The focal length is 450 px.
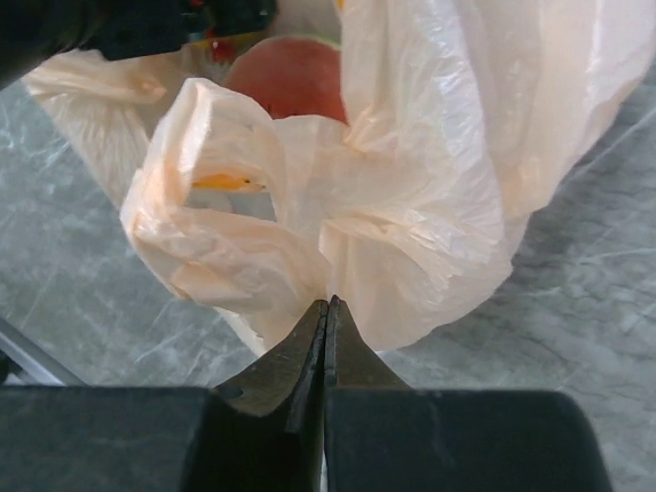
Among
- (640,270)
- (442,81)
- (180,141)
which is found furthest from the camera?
(640,270)

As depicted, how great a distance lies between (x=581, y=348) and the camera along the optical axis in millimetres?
224

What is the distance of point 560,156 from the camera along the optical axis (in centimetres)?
18.1

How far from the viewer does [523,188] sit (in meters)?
0.18

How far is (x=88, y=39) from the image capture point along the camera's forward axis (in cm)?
18.6

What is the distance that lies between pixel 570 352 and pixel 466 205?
12.0 cm

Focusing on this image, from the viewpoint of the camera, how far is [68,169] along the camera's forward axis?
35.6cm

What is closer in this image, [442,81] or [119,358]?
[442,81]

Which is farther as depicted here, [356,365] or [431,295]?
[431,295]

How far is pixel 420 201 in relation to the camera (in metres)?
0.17

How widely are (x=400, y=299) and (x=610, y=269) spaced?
5.10 inches

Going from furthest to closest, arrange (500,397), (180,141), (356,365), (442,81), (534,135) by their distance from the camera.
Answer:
(534,135)
(442,81)
(180,141)
(356,365)
(500,397)

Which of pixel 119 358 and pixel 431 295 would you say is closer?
pixel 431 295

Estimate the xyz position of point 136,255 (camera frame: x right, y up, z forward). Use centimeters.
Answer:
(-13.5, -0.7, 32.2)

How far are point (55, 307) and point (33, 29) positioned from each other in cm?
24.3

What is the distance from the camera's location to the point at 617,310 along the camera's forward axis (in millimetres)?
222

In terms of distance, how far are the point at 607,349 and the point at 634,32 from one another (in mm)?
147

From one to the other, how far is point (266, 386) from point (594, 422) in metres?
0.21

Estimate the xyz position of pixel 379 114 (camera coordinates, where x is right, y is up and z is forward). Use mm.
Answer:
(20, 51, 175)

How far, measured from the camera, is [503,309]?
0.785 feet

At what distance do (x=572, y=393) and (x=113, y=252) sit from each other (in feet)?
1.01

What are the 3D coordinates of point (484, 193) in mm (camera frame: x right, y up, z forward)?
(57, 19, 161)

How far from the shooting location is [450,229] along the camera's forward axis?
165 mm
